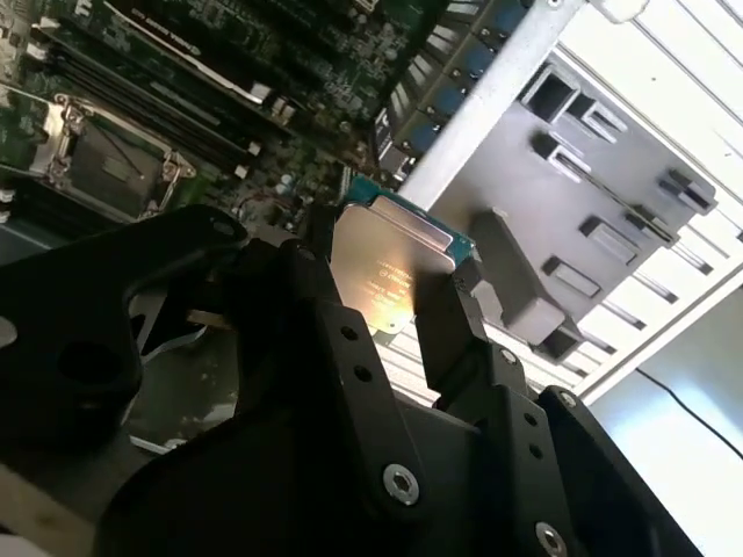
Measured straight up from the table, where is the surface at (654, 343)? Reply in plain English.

It's 0.0 cm up.

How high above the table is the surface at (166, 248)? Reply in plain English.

It's 27.0 cm up.

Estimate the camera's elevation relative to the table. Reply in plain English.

It's 35.2 cm up.

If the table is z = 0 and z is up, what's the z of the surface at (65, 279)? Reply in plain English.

Its height is 28.8 cm.

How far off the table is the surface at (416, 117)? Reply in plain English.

It's 12.1 cm up.

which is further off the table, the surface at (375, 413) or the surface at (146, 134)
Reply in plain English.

It's the surface at (375, 413).

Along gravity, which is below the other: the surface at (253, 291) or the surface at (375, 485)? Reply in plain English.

The surface at (253, 291) is lower.

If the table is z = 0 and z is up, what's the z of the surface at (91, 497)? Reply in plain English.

It's 31.7 cm up.

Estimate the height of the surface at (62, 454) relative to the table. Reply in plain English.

Its height is 31.3 cm.

